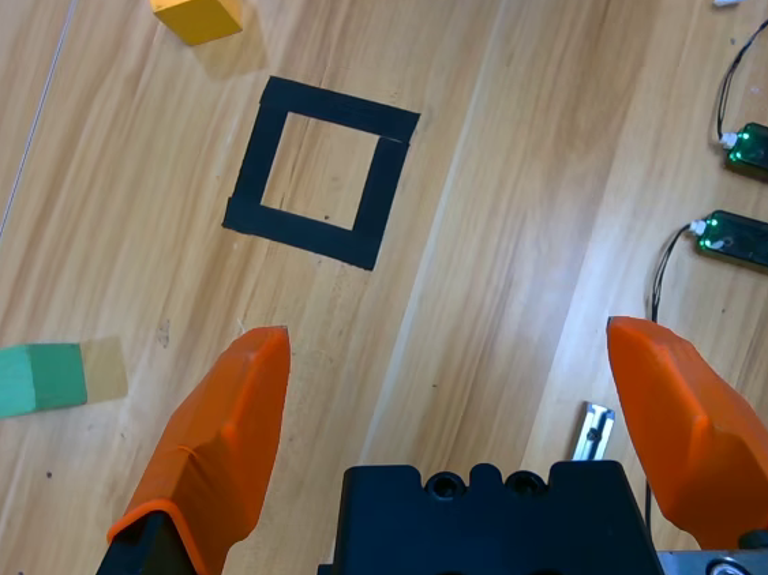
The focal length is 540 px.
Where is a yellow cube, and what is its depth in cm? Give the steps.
Position in the image: (194, 7)
Endpoints: (153, 12), (242, 12)
Apparent span = 242 - 153 = 89 px
Real span: about 5.4 cm
Distance = focal length * real span / apparent span = 540 * 5.4 / 89 = 32.8 cm
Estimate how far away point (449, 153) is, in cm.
32.7
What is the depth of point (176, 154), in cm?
34.9
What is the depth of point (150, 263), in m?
0.35
